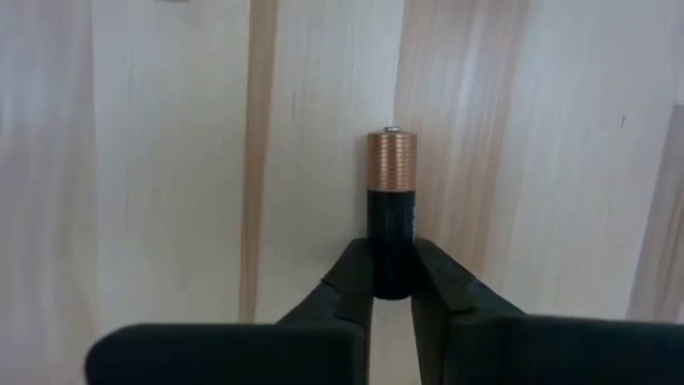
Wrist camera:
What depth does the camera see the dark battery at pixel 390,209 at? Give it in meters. 0.094 metres.
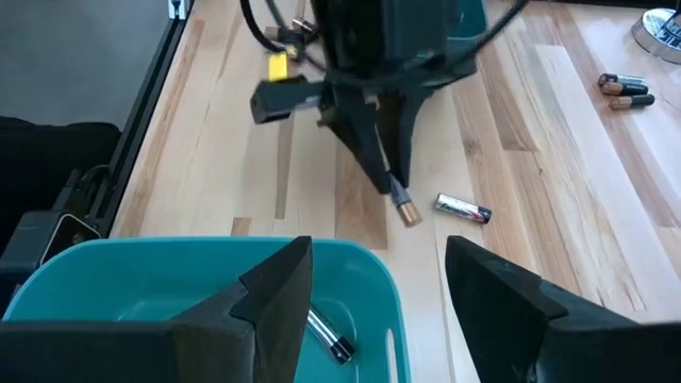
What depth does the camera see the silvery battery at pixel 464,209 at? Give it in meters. 0.310 metres.
